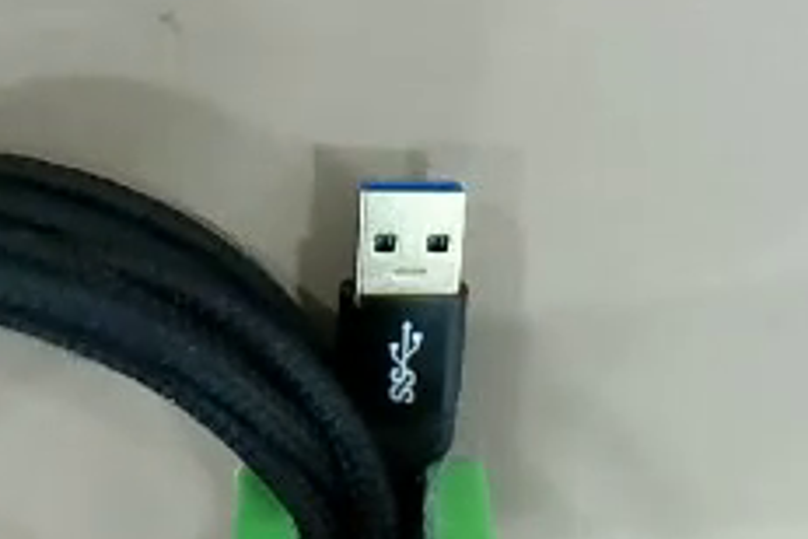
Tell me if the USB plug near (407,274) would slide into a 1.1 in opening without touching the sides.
Yes
